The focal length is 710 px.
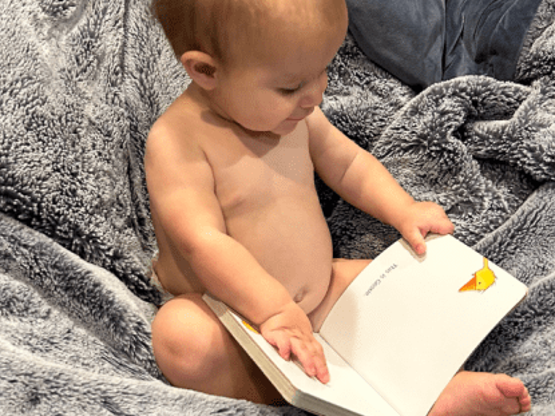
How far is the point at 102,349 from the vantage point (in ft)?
2.24

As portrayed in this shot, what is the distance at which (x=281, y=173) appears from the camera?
74cm

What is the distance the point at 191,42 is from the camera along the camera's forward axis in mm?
640

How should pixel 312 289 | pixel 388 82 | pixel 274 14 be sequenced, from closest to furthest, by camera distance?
pixel 274 14 < pixel 312 289 < pixel 388 82

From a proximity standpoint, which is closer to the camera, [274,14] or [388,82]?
[274,14]

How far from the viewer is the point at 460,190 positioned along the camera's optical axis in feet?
2.68

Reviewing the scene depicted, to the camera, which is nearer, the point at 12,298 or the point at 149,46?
the point at 12,298

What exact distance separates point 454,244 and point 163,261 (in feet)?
1.00

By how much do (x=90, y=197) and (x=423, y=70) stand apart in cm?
45

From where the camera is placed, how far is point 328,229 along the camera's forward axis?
810mm

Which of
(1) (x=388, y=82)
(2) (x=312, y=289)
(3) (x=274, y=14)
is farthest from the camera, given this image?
(1) (x=388, y=82)

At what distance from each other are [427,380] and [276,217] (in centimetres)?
22

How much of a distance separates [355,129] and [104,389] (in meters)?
0.44

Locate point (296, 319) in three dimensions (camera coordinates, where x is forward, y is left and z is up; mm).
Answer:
(652, -17, -101)

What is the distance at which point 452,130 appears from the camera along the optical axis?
83 cm

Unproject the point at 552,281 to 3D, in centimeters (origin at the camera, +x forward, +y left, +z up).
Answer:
(73, -28, -8)

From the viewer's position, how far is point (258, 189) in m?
0.73

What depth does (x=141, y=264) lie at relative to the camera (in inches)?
30.6

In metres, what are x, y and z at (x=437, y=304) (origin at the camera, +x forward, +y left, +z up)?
(0.70, -0.16, -0.09)

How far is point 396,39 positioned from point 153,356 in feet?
1.61

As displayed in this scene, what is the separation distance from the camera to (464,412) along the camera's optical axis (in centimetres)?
64

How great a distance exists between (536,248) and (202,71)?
1.35 ft

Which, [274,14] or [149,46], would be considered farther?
[149,46]
